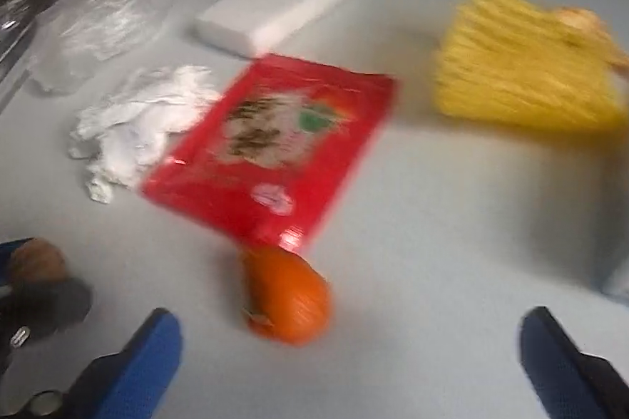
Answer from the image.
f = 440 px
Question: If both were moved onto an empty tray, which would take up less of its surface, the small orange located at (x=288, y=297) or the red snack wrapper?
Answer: the small orange

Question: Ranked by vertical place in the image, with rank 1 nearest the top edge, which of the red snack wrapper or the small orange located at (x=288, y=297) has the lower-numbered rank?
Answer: the red snack wrapper

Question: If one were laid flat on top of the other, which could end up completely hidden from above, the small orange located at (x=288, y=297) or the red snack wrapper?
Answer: the small orange

